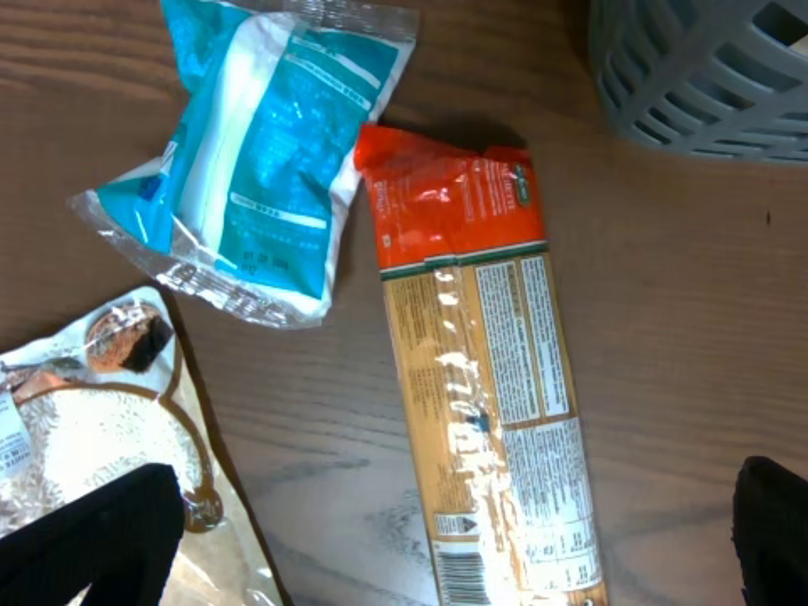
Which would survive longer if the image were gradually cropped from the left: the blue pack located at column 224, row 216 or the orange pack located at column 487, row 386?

the orange pack

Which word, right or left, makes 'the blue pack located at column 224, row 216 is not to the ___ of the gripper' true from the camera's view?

right

